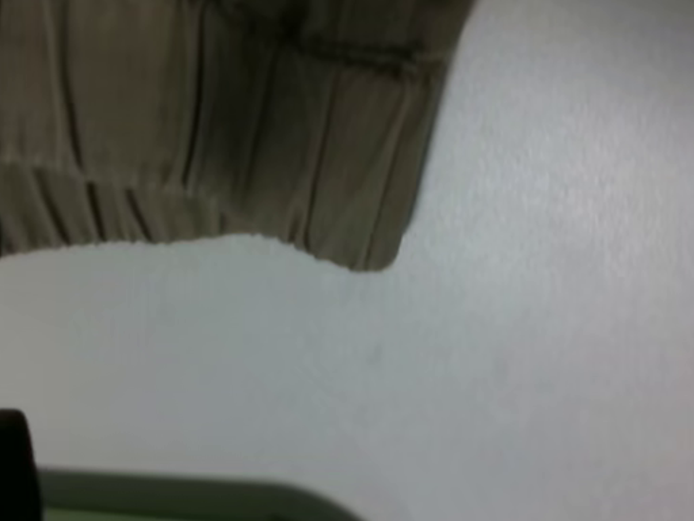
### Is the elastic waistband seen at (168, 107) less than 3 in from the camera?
No

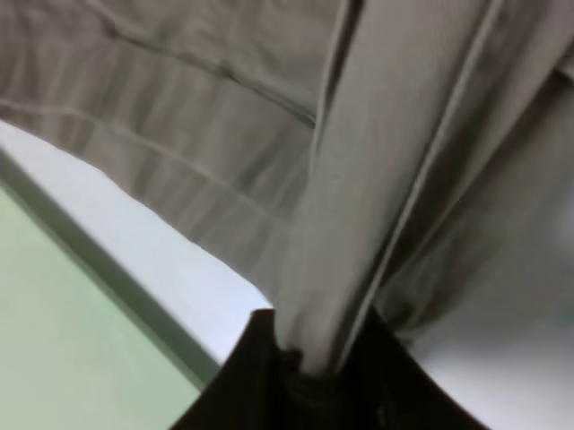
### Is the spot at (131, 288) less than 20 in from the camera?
Yes

